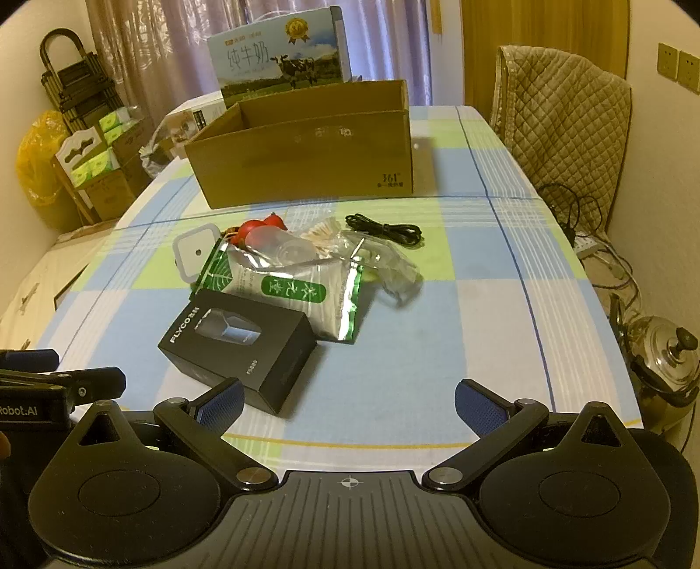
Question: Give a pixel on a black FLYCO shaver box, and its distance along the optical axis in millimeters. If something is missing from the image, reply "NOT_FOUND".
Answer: (239, 346), 254 mm

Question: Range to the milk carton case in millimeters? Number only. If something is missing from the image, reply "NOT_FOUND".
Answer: 506

